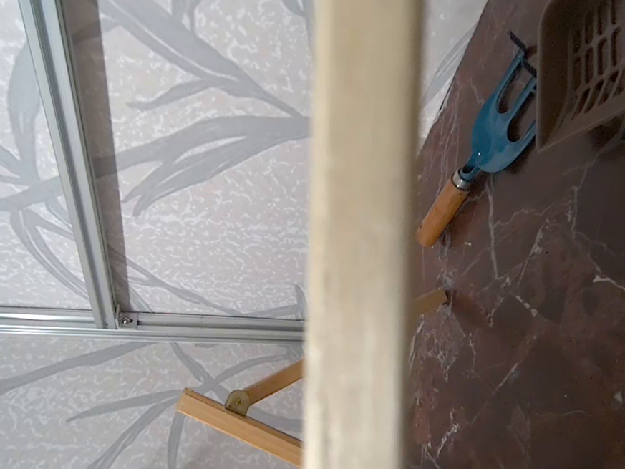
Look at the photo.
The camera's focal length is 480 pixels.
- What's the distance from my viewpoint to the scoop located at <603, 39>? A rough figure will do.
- 0.31 meters from the camera.
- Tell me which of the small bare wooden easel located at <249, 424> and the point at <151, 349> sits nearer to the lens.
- The small bare wooden easel located at <249, 424> sits closer.
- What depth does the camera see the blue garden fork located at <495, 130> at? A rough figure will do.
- Depth: 0.41 meters.
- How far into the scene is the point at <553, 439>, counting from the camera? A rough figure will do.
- About 0.31 meters.
